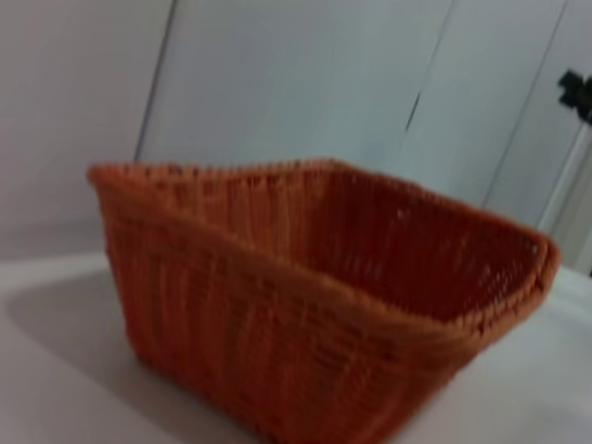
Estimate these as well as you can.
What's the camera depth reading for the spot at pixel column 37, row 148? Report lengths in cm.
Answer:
About 48 centimeters
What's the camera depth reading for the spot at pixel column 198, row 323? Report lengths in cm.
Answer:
About 36 centimeters
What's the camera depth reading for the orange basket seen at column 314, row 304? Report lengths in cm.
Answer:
About 30 centimeters
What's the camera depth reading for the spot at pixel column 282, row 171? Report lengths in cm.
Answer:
About 54 centimeters
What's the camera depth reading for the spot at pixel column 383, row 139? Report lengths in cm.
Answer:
About 81 centimeters
